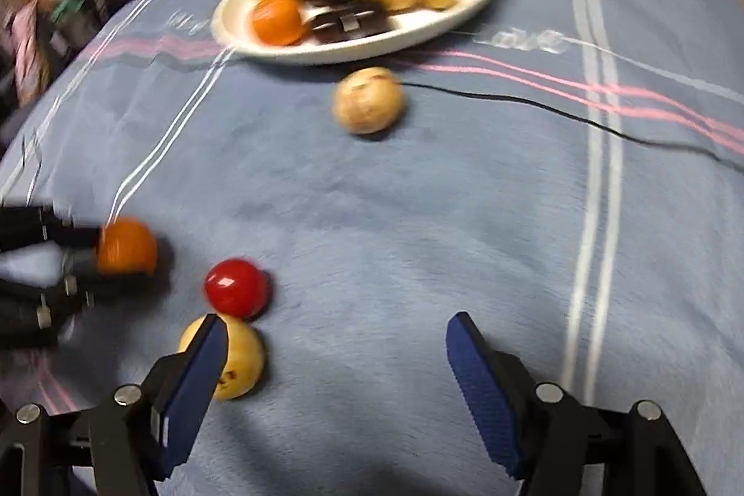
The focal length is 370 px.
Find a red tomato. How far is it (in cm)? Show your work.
Pixel: (237, 287)
Endpoints: (205, 279), (269, 296)
Size in pixels = √((269 - 205)² + (296 - 279)²) = 66 px
Actual size ≈ 3.3 cm
Depth = focal length × actual size / size in pixels = 370 × 3.3 / 66 = 18.5 cm
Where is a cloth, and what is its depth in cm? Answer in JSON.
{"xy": [247, 144], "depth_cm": 24.9}
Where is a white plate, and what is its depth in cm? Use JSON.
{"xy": [417, 26], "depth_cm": 20.9}
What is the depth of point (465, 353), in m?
0.102
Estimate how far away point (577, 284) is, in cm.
14.5
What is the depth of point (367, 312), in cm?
16.9
